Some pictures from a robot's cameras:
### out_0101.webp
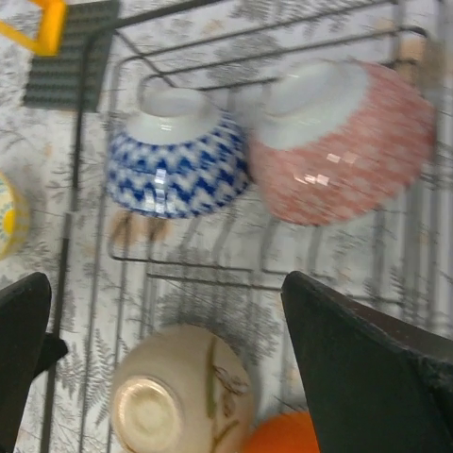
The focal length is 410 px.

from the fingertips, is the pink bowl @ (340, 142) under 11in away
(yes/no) Yes.
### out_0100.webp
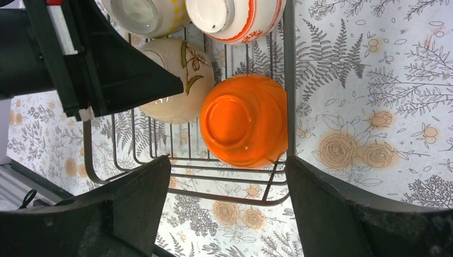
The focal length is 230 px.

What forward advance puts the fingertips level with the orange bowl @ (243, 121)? Something like 2.9in.
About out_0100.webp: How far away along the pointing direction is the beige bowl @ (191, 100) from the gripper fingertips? 4.9in along the approach axis.
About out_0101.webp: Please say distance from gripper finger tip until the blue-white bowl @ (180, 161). My estimate: 5.1in.
